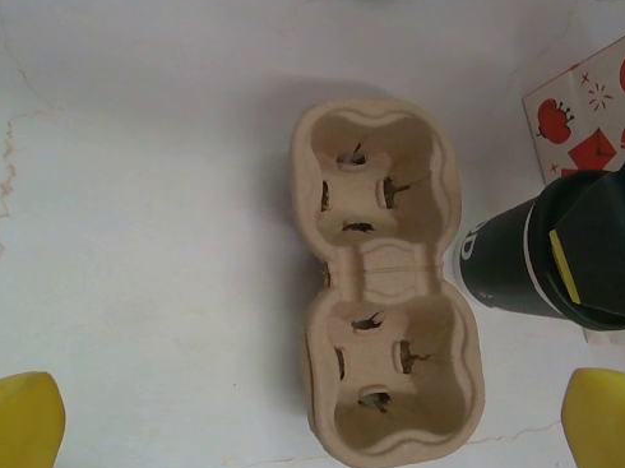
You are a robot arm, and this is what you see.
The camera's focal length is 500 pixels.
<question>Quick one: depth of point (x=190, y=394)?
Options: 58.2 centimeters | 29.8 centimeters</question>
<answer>29.8 centimeters</answer>
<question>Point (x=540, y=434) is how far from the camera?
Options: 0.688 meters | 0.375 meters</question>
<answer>0.375 meters</answer>
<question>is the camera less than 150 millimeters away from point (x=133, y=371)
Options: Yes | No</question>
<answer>No</answer>
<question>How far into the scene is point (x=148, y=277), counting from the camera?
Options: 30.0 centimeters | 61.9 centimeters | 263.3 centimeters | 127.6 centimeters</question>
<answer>30.0 centimeters</answer>
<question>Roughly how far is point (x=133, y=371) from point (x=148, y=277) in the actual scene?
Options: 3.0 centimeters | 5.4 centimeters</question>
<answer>5.4 centimeters</answer>
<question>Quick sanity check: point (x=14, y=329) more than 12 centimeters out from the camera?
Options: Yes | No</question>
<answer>Yes</answer>
